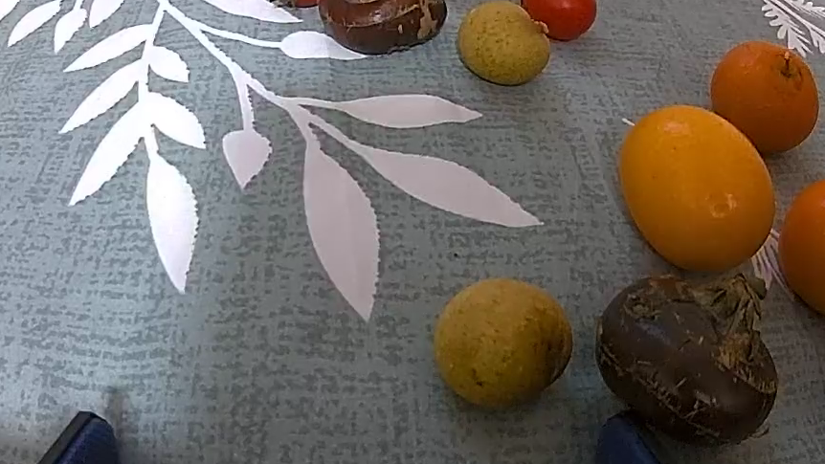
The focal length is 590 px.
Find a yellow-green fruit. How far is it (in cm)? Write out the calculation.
Pixel: (499, 338)
Endpoints: (502, 278), (502, 406)
Apparent size = 406 − 278 = 128 px
True size ≈ 2.4 cm
Distance from the camera = focal length × true size / apparent size = 590 × 2.4 / 128 = 11.1 cm
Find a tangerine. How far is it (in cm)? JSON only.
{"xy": [695, 183], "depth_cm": 11.9}
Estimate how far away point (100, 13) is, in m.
0.208
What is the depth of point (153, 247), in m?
0.140
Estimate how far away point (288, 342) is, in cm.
12.4
